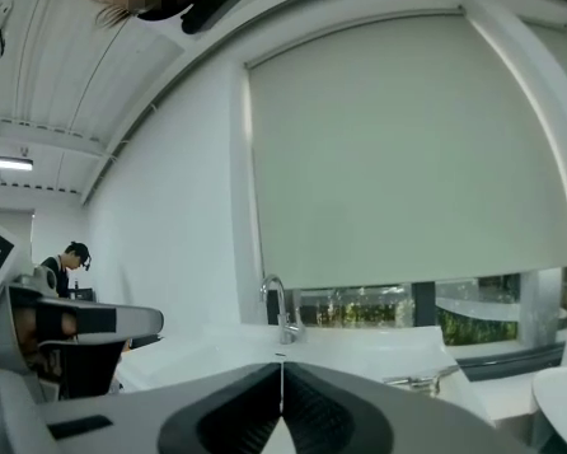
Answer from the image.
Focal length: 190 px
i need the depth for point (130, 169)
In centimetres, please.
158.5 centimetres.
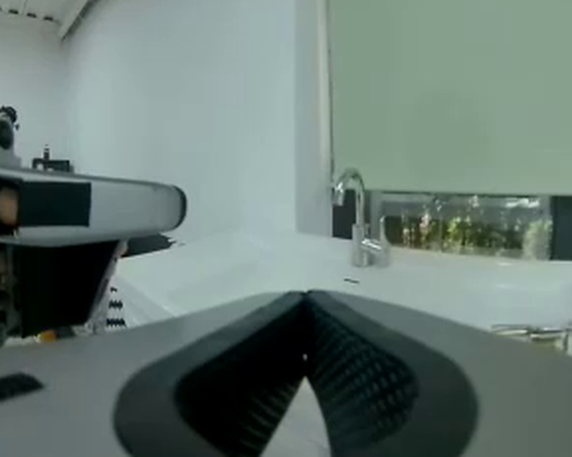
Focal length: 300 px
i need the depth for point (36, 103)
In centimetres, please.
266.0 centimetres.
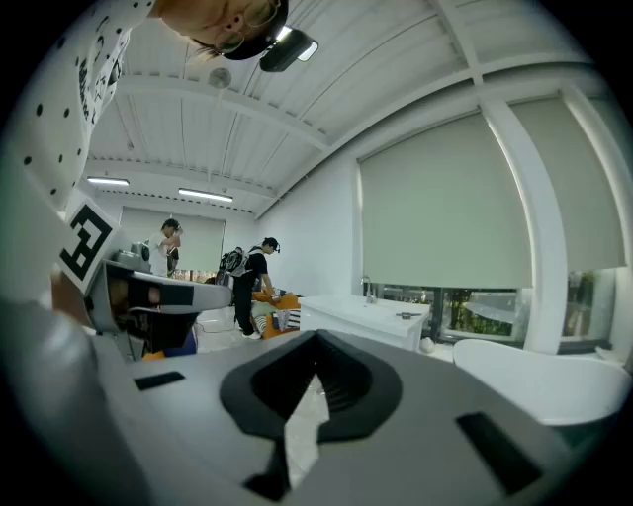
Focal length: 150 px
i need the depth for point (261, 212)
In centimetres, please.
384.3 centimetres.
